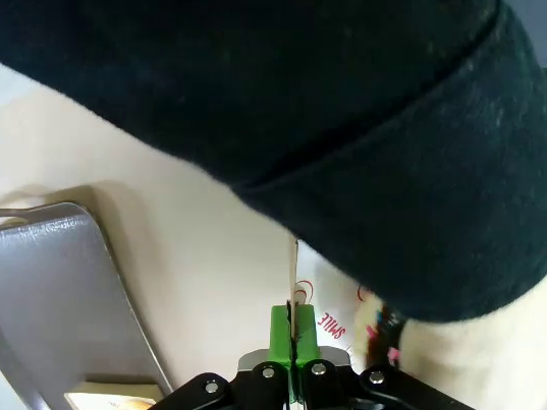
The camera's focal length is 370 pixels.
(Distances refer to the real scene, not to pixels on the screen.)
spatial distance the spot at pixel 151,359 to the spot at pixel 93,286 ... 100 mm.
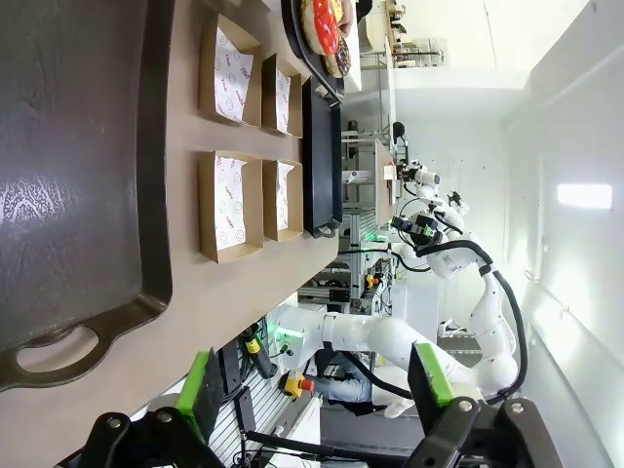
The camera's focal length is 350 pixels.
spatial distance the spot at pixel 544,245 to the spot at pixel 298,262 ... 3443 mm.
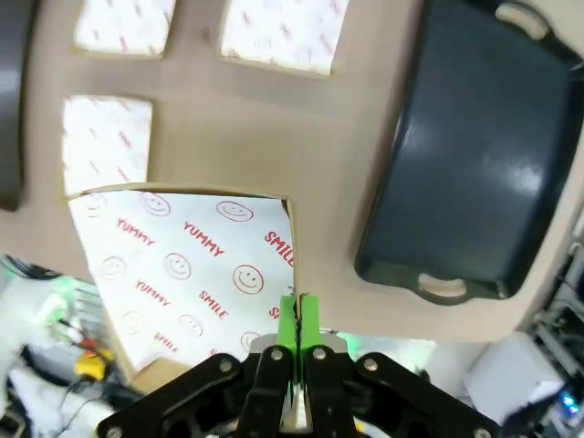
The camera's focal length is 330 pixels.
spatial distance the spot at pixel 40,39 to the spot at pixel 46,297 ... 532 mm.
